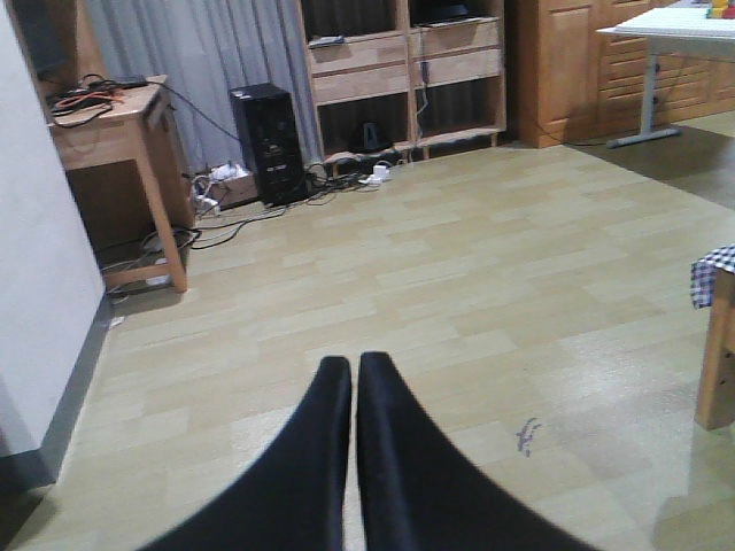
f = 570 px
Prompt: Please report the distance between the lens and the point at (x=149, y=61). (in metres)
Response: 3.341 m

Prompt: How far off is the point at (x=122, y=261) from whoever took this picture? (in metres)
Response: 2.646 m

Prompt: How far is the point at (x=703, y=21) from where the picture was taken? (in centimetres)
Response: 253.9 cm

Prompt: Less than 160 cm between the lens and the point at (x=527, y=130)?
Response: no

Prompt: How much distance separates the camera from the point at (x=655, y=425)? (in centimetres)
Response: 132.4 cm

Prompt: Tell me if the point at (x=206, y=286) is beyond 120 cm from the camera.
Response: yes

